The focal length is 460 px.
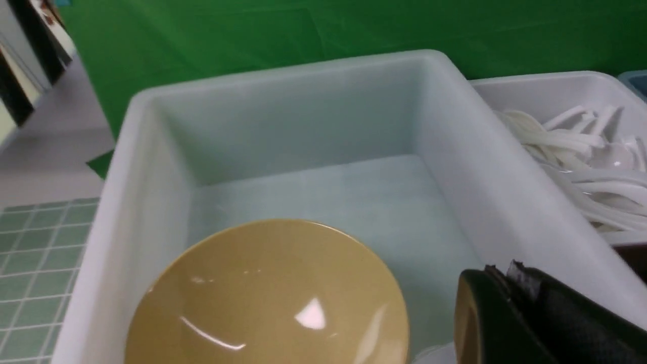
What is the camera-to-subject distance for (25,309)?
0.51 meters

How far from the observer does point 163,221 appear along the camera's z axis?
513mm

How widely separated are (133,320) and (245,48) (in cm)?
36.5

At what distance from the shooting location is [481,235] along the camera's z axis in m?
0.50

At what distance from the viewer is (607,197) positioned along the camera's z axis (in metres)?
0.53

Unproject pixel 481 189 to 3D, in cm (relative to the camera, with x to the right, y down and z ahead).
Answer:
(16.5, 0.3, 48.3)

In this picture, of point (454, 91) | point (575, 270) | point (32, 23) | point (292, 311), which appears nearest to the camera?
point (575, 270)

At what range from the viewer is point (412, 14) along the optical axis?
1.889ft

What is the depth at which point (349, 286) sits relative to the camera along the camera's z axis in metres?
0.42

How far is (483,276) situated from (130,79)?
0.60 m

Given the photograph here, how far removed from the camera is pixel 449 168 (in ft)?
1.83

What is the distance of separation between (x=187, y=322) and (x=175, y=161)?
262 millimetres

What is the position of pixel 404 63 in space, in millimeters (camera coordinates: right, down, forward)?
(101, -158, 581)

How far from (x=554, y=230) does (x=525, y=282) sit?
0.977 feet

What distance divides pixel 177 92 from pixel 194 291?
0.893 ft

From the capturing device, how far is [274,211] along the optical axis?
0.60 meters

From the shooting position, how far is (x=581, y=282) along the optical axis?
1.113 feet

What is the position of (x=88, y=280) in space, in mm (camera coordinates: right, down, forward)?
(-182, 72, 353)

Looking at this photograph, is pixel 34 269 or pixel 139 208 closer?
pixel 139 208

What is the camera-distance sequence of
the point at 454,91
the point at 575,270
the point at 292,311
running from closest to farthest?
the point at 575,270 < the point at 292,311 < the point at 454,91

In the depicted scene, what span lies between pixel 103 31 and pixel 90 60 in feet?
0.15

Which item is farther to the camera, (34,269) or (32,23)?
(32,23)

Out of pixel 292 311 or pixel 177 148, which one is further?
pixel 177 148
